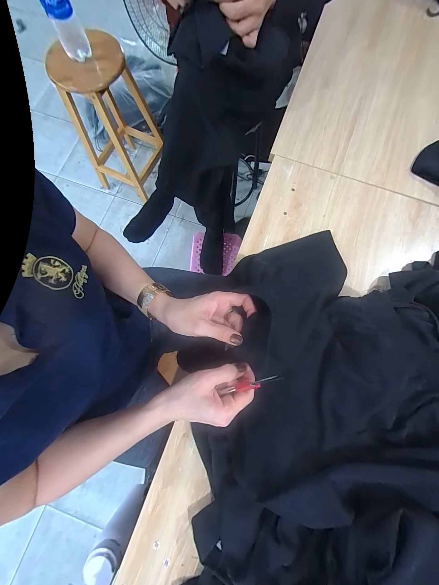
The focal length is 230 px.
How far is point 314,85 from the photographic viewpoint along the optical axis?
2.011 feet

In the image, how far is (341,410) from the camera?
339mm

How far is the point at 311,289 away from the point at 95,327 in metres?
0.388

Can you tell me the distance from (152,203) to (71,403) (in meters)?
0.705

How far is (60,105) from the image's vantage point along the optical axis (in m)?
1.468

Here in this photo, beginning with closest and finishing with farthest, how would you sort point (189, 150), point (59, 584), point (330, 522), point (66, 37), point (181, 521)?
1. point (330, 522)
2. point (181, 521)
3. point (189, 150)
4. point (66, 37)
5. point (59, 584)

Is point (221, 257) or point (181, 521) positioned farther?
point (221, 257)

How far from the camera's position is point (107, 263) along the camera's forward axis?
0.336 meters

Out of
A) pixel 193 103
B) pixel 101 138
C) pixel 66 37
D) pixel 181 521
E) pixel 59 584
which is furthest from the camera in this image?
pixel 101 138

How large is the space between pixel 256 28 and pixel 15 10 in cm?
219.7

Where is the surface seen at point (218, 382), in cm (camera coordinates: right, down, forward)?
(-0.2, 10.9, 28.0)

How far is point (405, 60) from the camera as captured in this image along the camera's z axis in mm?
643

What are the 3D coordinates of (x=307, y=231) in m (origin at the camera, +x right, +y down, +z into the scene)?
(0.202, -0.141, 0.532)

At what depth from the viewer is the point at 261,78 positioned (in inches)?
19.97

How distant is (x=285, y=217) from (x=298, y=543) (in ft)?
1.891

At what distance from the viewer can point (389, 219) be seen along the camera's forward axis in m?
0.537

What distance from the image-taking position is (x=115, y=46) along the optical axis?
81.6 cm

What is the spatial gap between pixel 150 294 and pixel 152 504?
39.4 cm

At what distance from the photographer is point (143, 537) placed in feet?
1.332

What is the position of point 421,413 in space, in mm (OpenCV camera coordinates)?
(275, 165, 313)

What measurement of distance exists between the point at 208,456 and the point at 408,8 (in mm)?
1275

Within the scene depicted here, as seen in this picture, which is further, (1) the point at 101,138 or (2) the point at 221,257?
(1) the point at 101,138

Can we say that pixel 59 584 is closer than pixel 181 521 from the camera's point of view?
No
